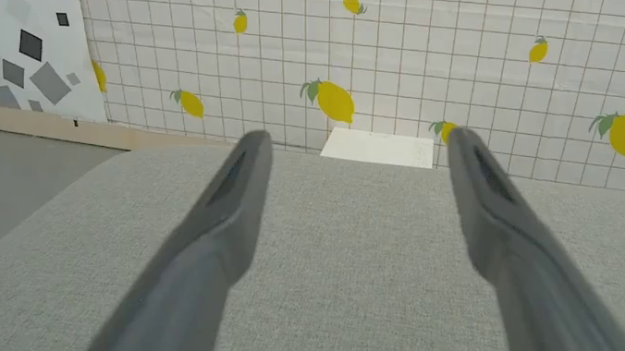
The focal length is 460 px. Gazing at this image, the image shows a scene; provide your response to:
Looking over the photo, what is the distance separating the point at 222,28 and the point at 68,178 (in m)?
0.519

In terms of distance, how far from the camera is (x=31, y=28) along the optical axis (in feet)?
3.493

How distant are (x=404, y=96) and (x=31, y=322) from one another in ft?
2.540

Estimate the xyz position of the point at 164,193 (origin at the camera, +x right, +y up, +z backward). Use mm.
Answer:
(-132, -15, -420)

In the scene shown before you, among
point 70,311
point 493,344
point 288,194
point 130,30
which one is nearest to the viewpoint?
point 493,344

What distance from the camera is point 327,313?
0.958 ft

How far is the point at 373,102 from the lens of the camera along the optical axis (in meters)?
0.957

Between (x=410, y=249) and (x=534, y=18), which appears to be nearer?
(x=410, y=249)

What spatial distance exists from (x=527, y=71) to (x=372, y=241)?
661mm

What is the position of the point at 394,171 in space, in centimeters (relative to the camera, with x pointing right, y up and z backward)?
(8.0, 0.5, -44.8)

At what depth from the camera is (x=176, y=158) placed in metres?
0.483

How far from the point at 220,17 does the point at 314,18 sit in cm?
20.5

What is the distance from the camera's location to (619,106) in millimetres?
830

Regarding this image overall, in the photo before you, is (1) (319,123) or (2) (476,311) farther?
(1) (319,123)

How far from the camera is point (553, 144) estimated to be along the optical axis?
905mm

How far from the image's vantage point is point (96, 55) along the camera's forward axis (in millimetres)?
1065

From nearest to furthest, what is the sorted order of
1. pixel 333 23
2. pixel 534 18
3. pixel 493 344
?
pixel 493 344 → pixel 534 18 → pixel 333 23

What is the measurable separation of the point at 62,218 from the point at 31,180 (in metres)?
0.864

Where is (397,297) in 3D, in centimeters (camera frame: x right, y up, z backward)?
(5.4, -7.7, -30.1)

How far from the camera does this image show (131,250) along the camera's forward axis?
350mm

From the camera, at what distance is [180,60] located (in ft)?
3.341

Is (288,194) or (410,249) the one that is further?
(288,194)

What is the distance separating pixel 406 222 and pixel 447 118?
61.7 centimetres
